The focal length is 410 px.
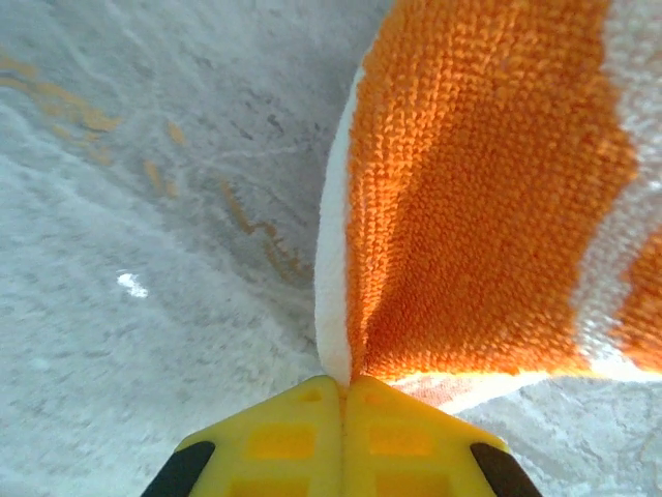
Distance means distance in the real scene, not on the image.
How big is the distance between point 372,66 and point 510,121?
2.7cm

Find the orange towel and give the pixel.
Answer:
[486, 186]

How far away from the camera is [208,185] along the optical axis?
0.082 m

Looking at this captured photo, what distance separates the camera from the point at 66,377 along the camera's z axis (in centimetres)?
9.1

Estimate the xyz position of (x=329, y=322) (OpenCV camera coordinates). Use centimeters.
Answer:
(-0.1, 1.5, 8.4)

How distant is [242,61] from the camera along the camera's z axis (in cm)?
7.5

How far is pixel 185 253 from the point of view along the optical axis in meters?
0.085

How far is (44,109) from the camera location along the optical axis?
0.242ft

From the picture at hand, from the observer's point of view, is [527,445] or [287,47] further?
[527,445]

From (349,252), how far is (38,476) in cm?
9.6

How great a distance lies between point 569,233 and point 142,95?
0.272 ft

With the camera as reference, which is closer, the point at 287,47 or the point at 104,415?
the point at 287,47

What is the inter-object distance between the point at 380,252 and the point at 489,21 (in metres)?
0.045

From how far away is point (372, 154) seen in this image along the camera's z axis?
0.072 m

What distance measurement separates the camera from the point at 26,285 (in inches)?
3.29

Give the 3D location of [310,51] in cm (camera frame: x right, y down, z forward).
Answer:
(-0.5, -3.7, 7.6)

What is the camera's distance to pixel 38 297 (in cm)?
8.5

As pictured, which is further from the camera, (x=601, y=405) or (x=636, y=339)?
(x=601, y=405)
